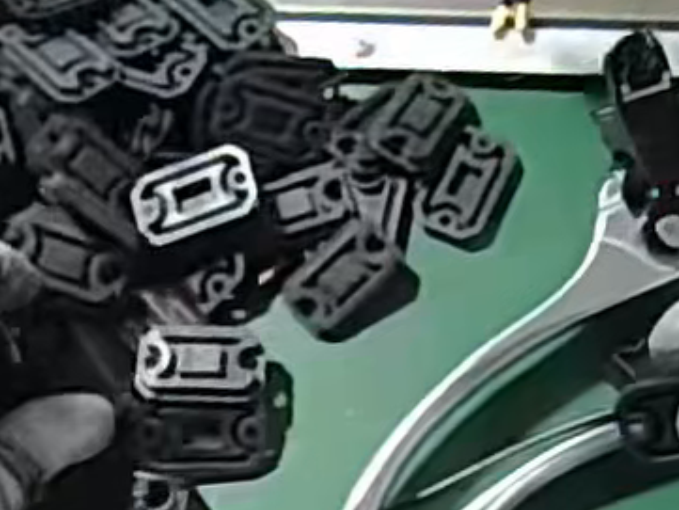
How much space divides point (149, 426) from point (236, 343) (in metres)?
0.035

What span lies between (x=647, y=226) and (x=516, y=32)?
0.086 meters

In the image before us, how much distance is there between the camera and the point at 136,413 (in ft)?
1.219

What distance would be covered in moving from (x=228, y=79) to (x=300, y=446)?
0.115 meters

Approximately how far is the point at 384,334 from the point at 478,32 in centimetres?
10.6

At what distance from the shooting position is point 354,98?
0.416 metres

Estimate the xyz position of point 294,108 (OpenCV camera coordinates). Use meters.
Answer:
(-0.014, -0.046, 0.401)

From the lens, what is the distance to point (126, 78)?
0.392 m

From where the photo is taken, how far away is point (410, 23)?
416 mm

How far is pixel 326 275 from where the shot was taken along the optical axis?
38.6 cm

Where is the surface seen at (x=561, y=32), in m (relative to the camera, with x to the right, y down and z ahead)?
(0.073, -0.073, 0.411)

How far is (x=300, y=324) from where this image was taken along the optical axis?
386 millimetres

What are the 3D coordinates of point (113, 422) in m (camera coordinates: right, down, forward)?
(-0.063, 0.047, 0.360)

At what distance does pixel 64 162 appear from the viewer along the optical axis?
1.269 ft

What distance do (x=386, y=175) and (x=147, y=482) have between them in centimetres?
11.9

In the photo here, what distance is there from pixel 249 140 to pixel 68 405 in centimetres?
10.1

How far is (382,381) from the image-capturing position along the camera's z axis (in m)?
0.380

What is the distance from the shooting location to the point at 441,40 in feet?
1.357
